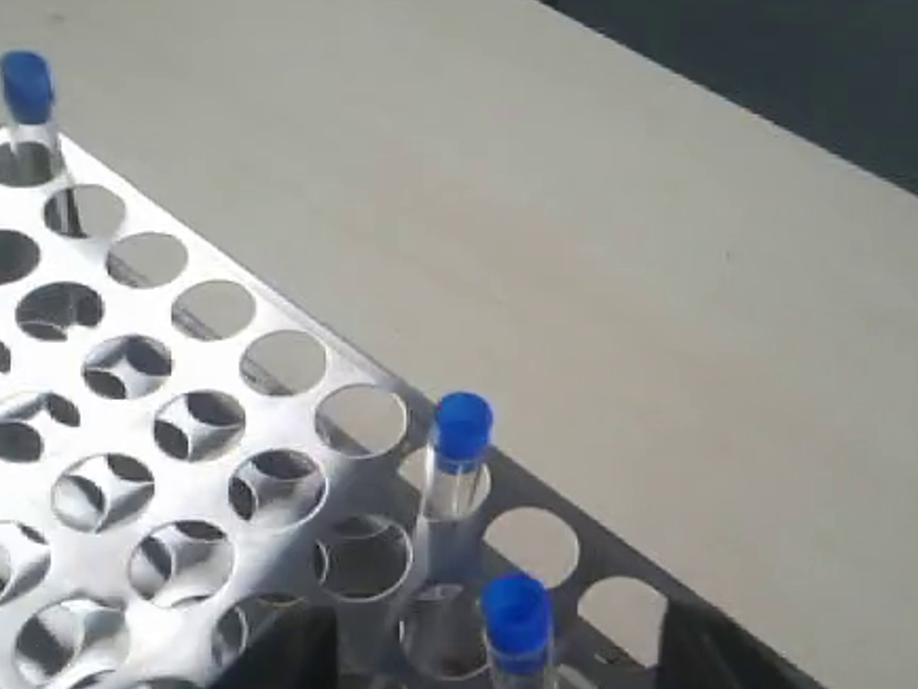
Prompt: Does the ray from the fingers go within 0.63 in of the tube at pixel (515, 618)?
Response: Nope.

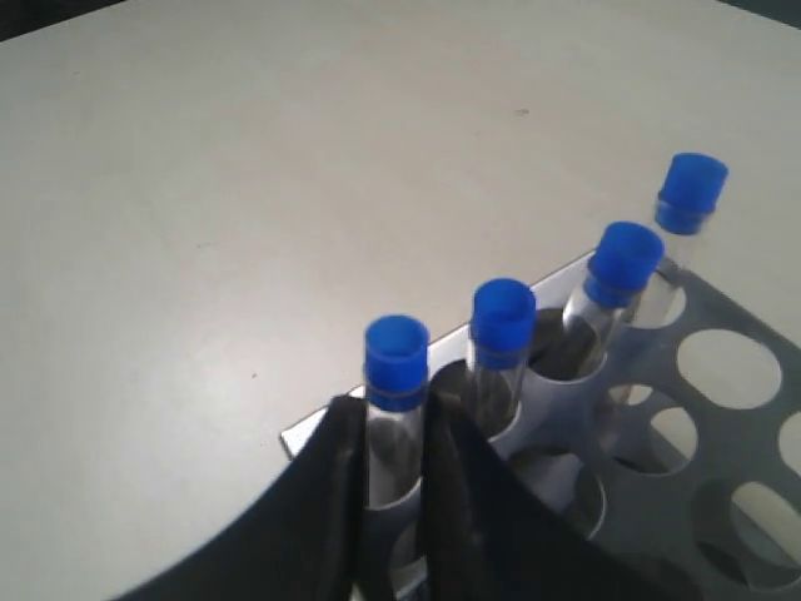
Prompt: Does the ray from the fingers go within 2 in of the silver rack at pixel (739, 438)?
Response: Nope.

